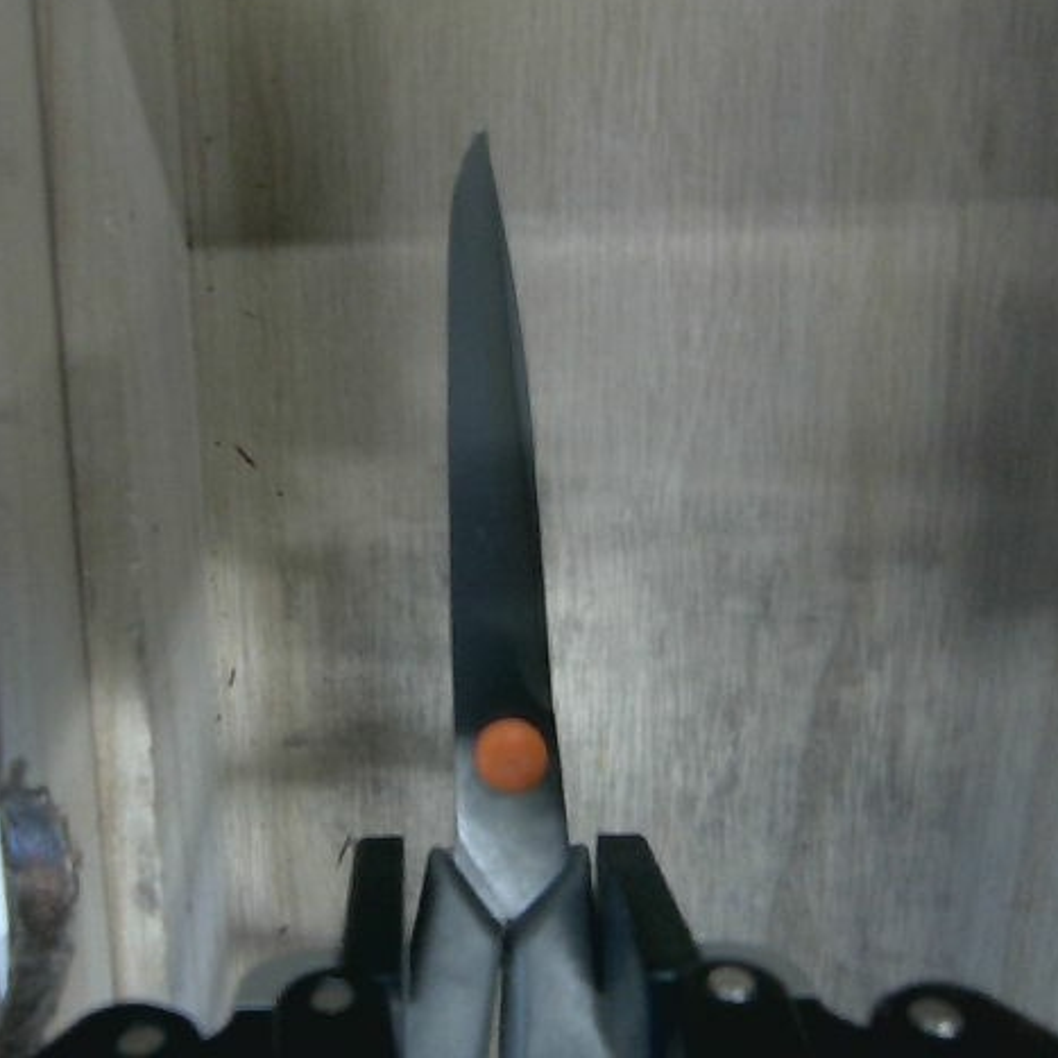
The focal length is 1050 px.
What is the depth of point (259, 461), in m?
0.200
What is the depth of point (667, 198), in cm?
18.4
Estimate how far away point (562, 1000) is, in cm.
14.4
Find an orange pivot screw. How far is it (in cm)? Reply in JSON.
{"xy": [508, 755], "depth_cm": 14.6}
